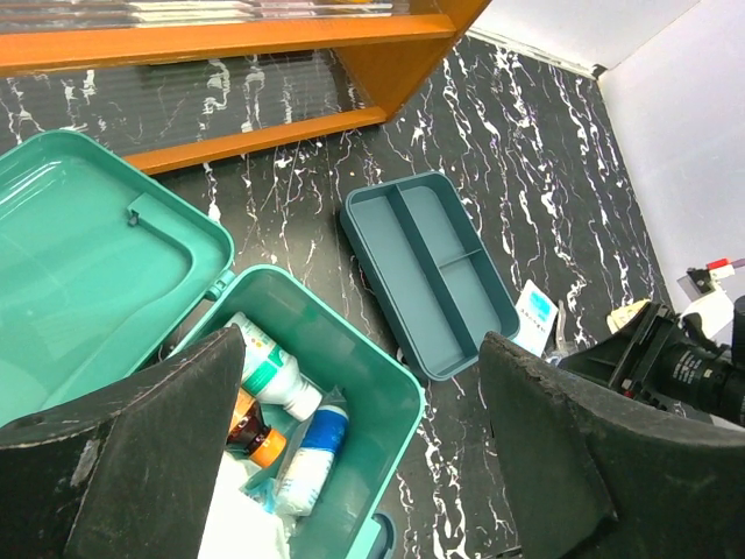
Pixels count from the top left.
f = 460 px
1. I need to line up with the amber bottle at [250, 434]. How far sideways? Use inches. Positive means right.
-3.3
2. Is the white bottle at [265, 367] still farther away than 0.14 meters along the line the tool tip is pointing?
no
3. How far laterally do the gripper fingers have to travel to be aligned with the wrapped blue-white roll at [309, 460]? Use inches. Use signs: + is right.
-1.6
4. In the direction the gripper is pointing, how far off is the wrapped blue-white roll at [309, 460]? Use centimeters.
3.7
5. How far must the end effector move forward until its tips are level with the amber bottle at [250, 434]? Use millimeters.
50
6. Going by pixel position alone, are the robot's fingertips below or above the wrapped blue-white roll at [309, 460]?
above
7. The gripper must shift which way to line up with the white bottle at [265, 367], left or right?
left
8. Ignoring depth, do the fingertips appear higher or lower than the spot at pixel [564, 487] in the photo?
higher
